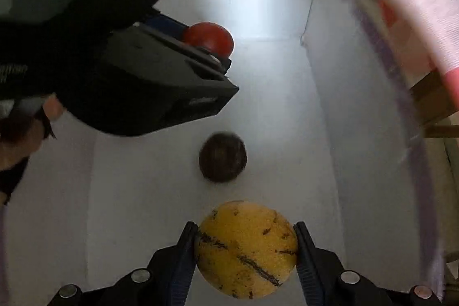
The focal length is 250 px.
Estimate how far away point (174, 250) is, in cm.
9.4
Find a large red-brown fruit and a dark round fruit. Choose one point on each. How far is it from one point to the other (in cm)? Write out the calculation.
Large red-brown fruit: pixel (206, 34), depth ≈ 15.7 cm
Dark round fruit: pixel (222, 158), depth ≈ 20.2 cm
Gap in the image plane ≈ 8.6 cm
Depth gap = 20.2 − 15.7 = 4.5 cm
Total distance = √(gap in the image plane² + depth gap²) = √(8.6² + 4.5²) = 9.7 cm
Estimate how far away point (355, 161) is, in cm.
18.3
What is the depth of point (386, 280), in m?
0.132
